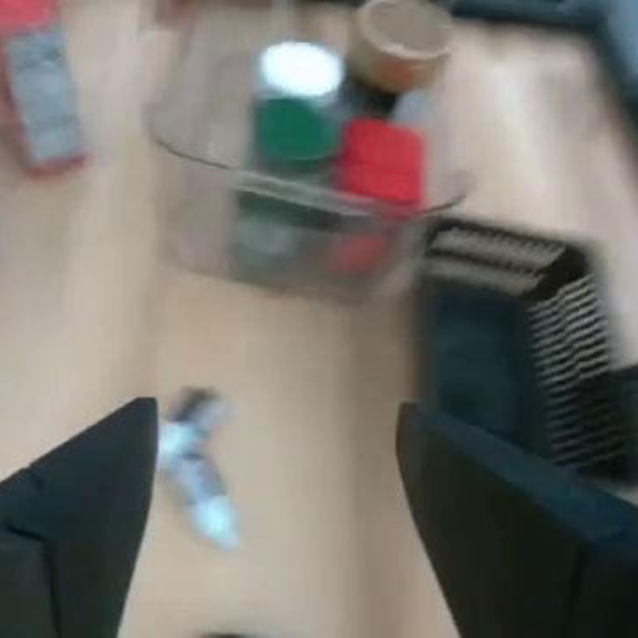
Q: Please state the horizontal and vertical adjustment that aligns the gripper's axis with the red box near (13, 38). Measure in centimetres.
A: 13.0cm to the left, 9.1cm up
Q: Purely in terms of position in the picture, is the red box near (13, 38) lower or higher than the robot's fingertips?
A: higher
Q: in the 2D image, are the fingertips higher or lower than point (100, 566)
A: higher
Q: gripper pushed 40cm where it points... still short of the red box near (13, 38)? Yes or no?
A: no
